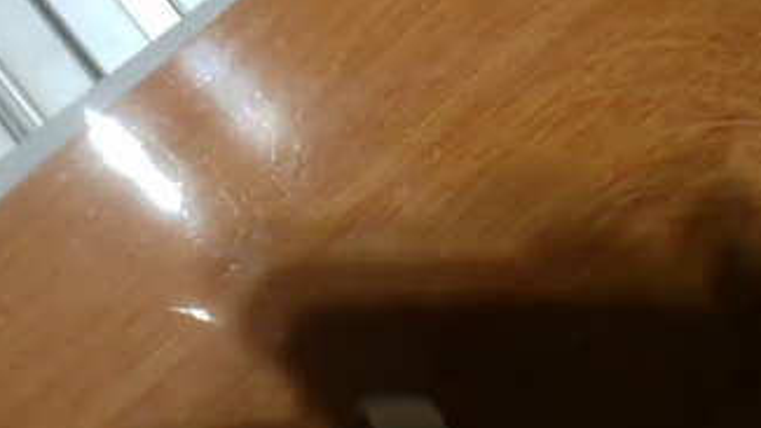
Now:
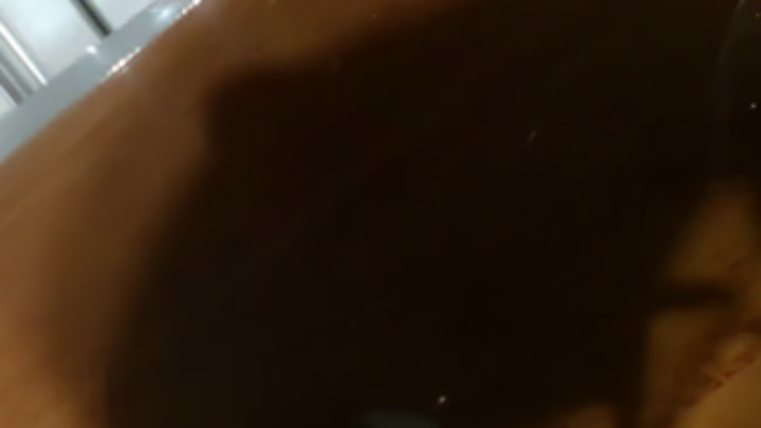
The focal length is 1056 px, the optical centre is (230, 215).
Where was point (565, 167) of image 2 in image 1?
[539, 196]
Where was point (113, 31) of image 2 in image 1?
[106, 75]
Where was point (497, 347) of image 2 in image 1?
[486, 377]
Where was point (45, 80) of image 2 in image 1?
[42, 122]
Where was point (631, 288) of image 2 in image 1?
[615, 316]
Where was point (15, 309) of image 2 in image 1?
[12, 342]
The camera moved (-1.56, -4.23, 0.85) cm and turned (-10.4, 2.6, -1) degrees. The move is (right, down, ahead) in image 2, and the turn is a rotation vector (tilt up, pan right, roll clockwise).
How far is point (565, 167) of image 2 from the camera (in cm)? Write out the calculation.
Same point in image 1: (539, 196)
Lens distortion: small
Corrected for the turn = (539, 196) rotated by (10.4, -2.6, 1) degrees = (495, 8)
Parallax in y = 8 - 167 = -159 px
Pixels from centre = 8 - 215 = -207 px
Depth = (focal length * move down - pixels from centre * move ahead) / parallax = (1056 * (-4.23) - (-207) * 0.85) / (-159) = (-4466.88 - (-175.95)) / (-159) = -4290.93 / (-159) = 27.0 cm
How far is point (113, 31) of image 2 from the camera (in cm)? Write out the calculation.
Same point in image 1: (106, 75)
Lens distortion: small
Corrected for the turn = (106, 75) rotated by (10.4, -2.6, 1) degrees = (55, -132)
Parallax in y = -132 - 31 = -163 px
Pixels from centre = -132 - 215 = -347 px
Depth = (focal length * move down - pixels from centre * move ahead) / parallax = (1056 * (-4.23) - (-347) * 0.85) / (-163) = (-4466.88 - (-294.95)) / (-163) = -4171.93 / (-163) = 25.6 cm
